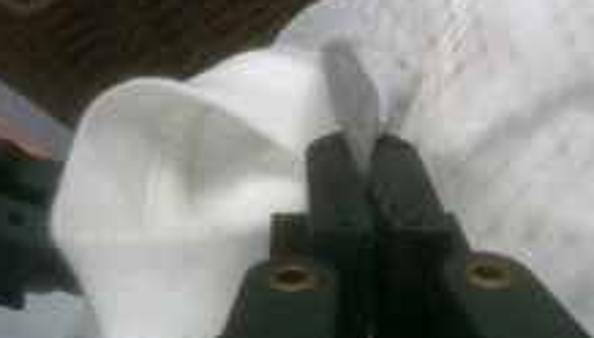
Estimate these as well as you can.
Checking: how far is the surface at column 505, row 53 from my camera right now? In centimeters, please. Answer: Roughly 15.0 centimeters.
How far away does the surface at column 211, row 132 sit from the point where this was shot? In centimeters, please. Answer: It's roughly 12.6 centimeters from the lens.
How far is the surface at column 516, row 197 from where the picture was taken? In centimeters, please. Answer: That's 14.0 centimeters.
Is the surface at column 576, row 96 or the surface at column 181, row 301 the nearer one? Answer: It's the surface at column 181, row 301.
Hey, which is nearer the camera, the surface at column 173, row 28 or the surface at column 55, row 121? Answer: The surface at column 173, row 28 is closer.
